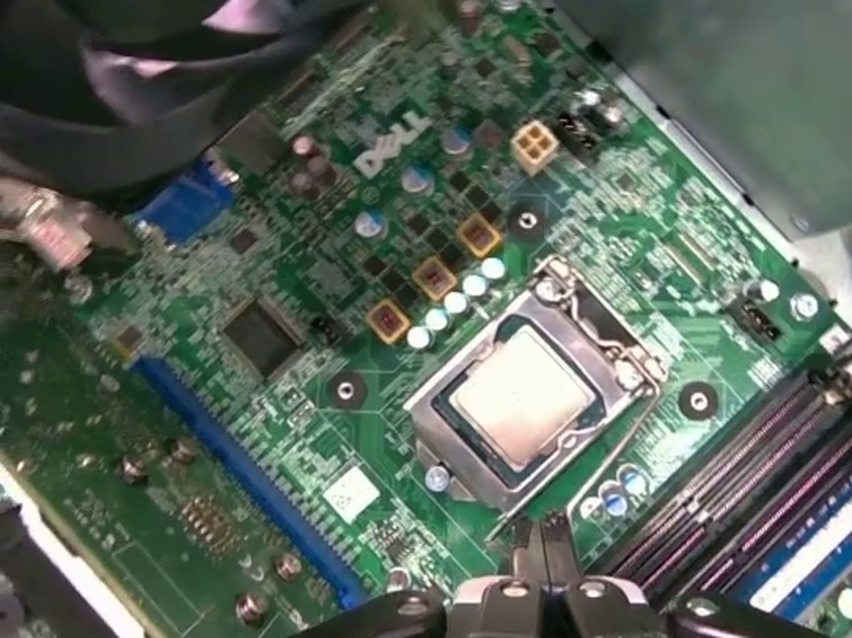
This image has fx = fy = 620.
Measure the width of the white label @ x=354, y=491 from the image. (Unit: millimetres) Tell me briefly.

14 mm wide.

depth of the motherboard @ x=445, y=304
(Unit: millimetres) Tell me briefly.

183 mm or so.

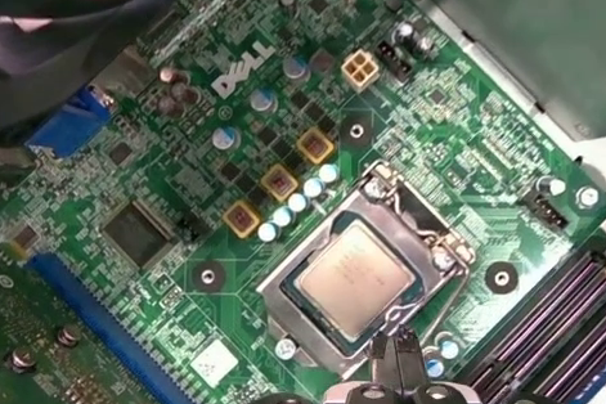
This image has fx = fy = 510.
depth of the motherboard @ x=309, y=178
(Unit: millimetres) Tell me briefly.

186 mm or so.

